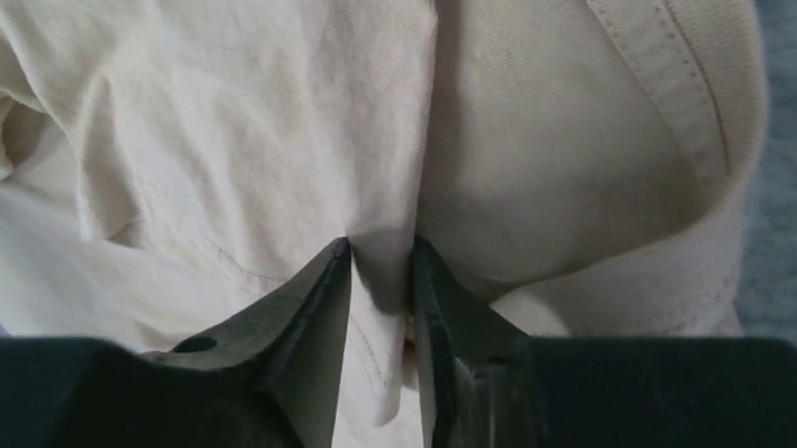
What's the fingertip-to-target distance if the target is the cloth seen at (506,67), in meters? Answer: Straight-line range from the fingertips to the cloth seen at (506,67): 0.063 m.
